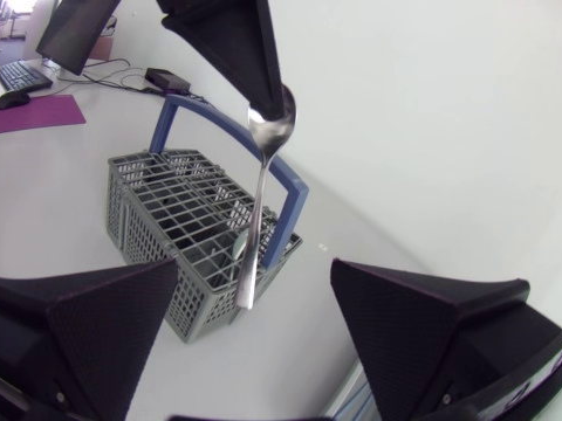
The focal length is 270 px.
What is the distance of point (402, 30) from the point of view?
566mm

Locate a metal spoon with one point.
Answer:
(259, 200)

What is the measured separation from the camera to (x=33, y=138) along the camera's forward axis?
0.376 metres

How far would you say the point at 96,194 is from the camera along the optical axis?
1.216 feet

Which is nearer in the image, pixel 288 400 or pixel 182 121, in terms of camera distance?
pixel 288 400

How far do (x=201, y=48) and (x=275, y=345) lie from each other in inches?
13.04

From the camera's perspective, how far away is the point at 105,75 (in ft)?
2.870

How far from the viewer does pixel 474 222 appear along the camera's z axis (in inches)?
22.99

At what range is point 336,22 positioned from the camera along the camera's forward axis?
2.176 ft

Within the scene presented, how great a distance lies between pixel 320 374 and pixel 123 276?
0.327m

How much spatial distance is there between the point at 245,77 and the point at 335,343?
0.368m

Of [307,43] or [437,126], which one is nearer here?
[437,126]

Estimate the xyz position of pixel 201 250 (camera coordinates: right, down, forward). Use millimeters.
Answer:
(-71, 37, 231)

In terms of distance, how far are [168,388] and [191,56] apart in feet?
4.178

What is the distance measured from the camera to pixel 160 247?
23.5 cm

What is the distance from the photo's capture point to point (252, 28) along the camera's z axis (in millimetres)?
108

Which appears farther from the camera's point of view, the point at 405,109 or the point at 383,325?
the point at 405,109

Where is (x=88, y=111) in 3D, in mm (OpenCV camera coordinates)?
(-540, -277, 570)
